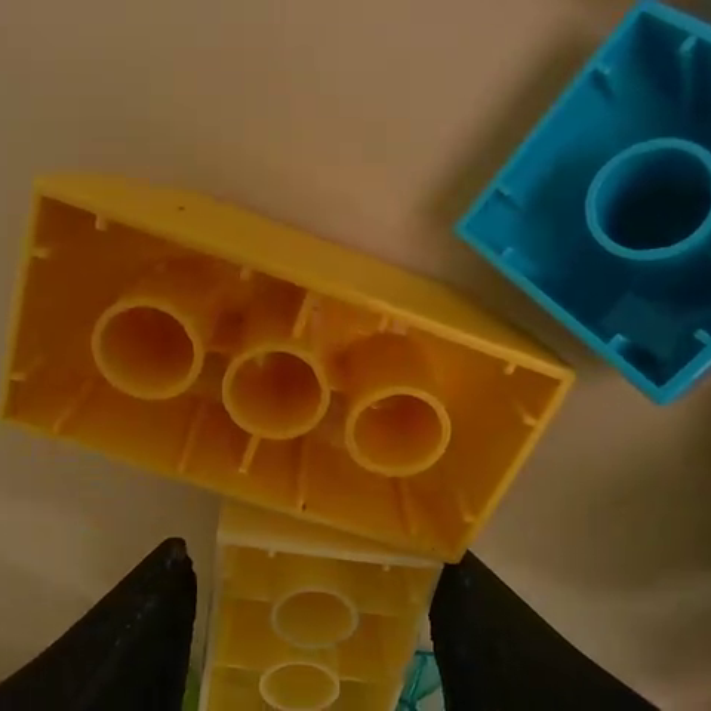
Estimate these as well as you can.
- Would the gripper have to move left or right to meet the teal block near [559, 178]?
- Right.
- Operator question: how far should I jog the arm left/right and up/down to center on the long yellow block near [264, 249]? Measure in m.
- Left 0.005m, up 0.055m.
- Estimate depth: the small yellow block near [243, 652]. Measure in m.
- 0.089m.
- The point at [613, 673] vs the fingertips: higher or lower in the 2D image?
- Lower.
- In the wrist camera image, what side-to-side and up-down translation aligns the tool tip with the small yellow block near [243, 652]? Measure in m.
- Left 0.010m, down 0.007m.
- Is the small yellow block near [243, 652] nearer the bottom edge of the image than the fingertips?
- Yes.
